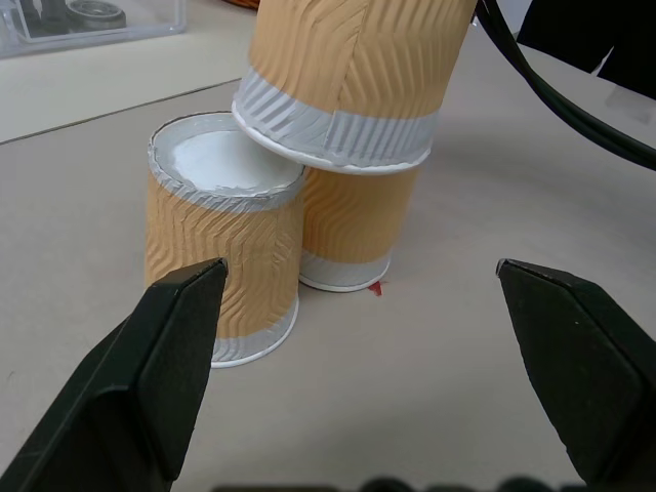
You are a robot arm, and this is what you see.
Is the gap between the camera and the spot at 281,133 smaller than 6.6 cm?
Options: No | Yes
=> No
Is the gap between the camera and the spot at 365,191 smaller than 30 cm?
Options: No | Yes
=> Yes
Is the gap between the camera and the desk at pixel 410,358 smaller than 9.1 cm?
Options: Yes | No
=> No
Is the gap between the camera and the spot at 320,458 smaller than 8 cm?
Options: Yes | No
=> No
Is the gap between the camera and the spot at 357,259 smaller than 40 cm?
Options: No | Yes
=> Yes
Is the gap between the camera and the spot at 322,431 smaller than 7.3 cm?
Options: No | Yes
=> No
